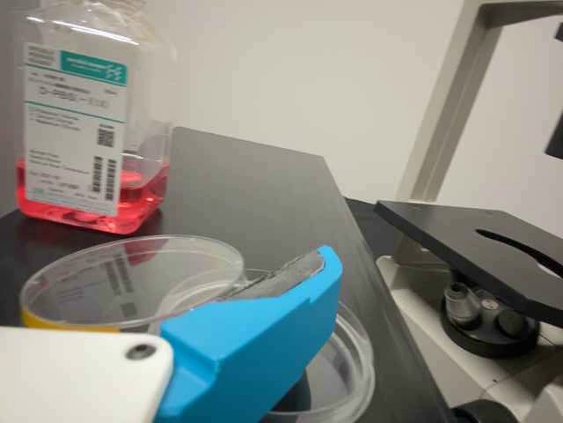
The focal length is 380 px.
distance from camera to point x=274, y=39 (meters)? 0.931
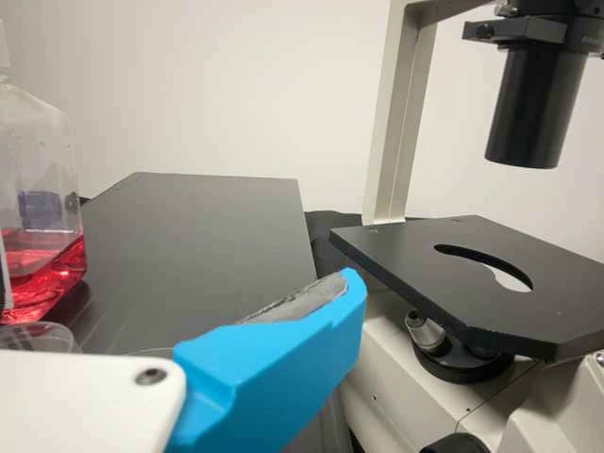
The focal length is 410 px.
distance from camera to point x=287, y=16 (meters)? 0.901
